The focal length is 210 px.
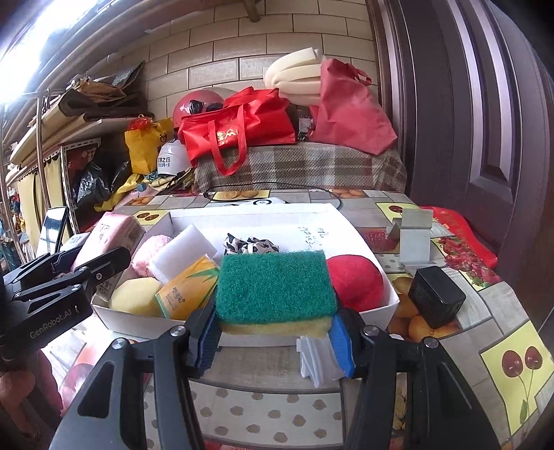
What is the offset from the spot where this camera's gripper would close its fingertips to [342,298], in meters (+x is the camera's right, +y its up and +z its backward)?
(0.054, -0.015, -0.032)

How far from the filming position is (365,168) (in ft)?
1.954

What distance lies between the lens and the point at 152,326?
0.151 meters

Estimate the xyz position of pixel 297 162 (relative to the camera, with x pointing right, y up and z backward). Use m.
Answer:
(0.074, 0.231, -0.654)

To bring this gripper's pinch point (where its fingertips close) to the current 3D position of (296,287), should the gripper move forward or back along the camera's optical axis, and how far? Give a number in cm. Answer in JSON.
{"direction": "back", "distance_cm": 3.1}

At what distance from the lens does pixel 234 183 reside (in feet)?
2.348

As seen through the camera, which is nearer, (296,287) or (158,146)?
(296,287)

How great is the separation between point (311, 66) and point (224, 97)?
394 mm

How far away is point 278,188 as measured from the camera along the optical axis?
2.298ft

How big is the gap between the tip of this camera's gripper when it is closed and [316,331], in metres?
0.041

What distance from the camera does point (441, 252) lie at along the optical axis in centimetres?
27.4

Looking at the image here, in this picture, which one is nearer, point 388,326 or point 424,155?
point 388,326

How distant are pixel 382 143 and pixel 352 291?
0.557 m

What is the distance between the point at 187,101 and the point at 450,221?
106.8 cm

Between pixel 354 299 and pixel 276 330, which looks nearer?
pixel 276 330

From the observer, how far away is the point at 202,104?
2.280 feet

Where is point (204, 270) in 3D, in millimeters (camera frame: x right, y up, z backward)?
(-66, -34, -194)

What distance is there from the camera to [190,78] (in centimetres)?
81.4

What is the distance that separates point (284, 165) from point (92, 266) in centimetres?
63.0

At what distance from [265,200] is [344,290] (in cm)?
35.5

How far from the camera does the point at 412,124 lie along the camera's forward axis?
54.7cm

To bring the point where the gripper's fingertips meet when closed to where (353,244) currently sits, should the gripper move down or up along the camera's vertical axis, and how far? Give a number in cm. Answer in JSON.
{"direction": "up", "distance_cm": 2.4}

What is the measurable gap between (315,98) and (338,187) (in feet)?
1.142

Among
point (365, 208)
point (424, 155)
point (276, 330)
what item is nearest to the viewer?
point (276, 330)

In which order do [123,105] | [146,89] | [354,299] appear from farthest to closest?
1. [146,89]
2. [123,105]
3. [354,299]

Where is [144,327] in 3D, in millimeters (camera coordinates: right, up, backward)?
(-118, -84, -153)

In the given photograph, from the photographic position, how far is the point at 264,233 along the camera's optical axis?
35.2cm
